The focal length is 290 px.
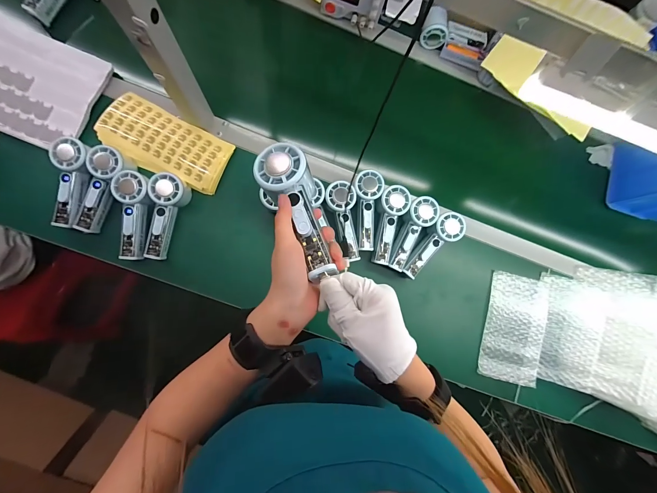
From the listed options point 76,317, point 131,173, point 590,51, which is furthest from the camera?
point 76,317

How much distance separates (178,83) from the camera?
17.17 inches

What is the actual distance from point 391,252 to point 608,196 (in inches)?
21.44

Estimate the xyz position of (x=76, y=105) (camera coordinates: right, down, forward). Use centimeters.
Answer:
(-47.5, -26.6, 54.2)

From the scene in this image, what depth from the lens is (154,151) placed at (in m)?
0.54

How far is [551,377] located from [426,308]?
0.941ft

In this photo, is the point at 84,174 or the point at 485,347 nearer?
the point at 84,174

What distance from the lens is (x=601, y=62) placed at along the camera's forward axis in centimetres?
22.8

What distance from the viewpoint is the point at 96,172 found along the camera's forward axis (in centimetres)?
49.7

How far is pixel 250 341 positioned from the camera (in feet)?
0.85

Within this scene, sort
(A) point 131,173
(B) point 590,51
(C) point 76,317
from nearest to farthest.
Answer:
(B) point 590,51 → (A) point 131,173 → (C) point 76,317

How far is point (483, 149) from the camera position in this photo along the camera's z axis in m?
1.02

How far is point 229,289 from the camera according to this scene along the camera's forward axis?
579 mm

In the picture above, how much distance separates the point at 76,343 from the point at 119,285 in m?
0.29

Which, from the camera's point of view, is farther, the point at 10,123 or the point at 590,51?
the point at 10,123

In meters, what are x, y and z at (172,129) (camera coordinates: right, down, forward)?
(-0.299, -0.225, 0.550)

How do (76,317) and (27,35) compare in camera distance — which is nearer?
(27,35)

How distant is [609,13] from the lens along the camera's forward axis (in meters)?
0.56

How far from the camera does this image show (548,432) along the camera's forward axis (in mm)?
1387

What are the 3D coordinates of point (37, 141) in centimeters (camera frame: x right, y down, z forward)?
(-53.3, -19.1, 52.5)

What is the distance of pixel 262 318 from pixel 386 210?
35.6cm

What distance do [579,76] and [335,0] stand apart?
54.5cm

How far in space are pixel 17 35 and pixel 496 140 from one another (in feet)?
4.01
